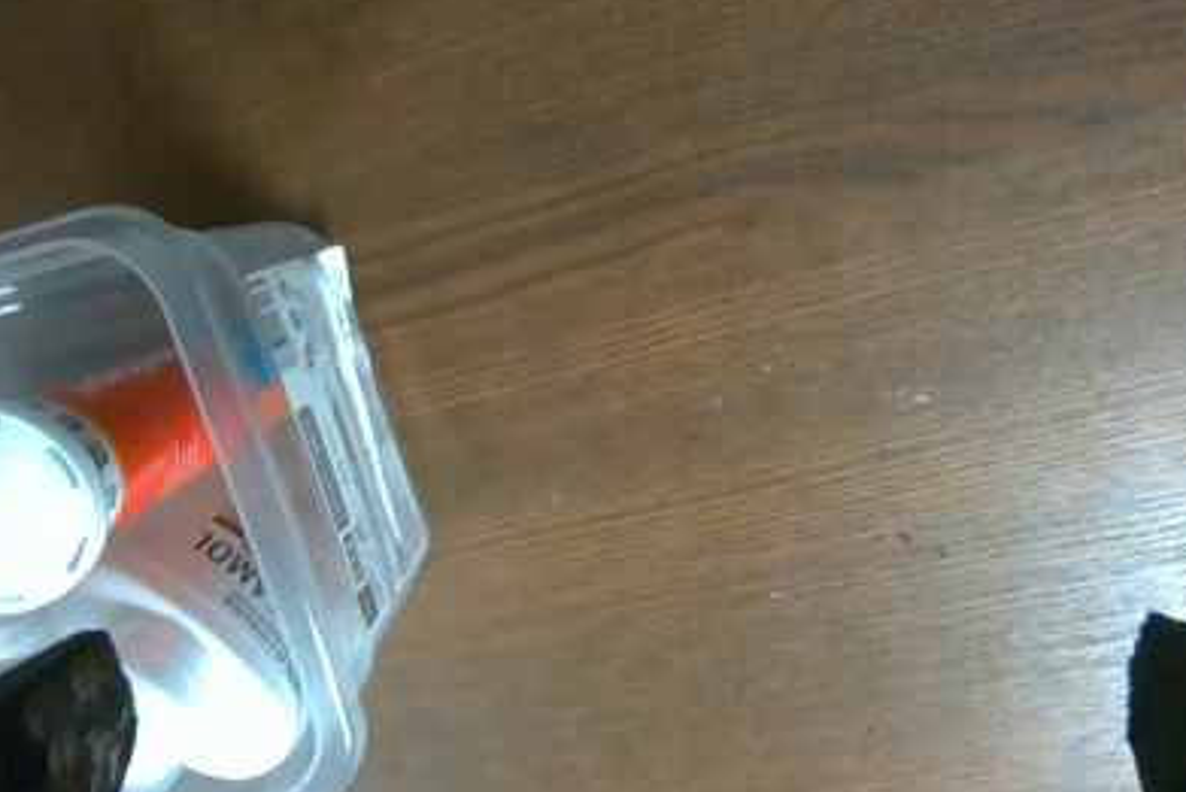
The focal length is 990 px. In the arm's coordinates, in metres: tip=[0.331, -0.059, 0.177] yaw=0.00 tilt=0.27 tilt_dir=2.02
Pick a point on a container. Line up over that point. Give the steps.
Container: pixel (247, 587)
Going straight down, the gripper lands at: (676, 332)
Gap right in the image: about -0.088 m
Gap up in the image: about -0.043 m
Image right, in the arm's axes = (cos(yaw), sin(yaw)) = (cos(0.00), sin(0.00)) = (1.000, 0.000)
Image up, in the arm's axes = (-sin(yaw), cos(yaw)) = (0.000, 1.000)
Move = gap right * image right + gap up * image up = -0.088 * (1.000, 0.000) + (-0.043) * (0.000, 1.000) = (-0.088, -0.043) m
Goal = tip + move = (0.331, -0.059) + (-0.088, -0.043) = (0.243, -0.102) m
Distance to move = sqrt((-0.088)^2 + (-0.043)^2) = 0.098 m
Lined up already (within 0.02 m)? 0.098 >= 0.02, so no
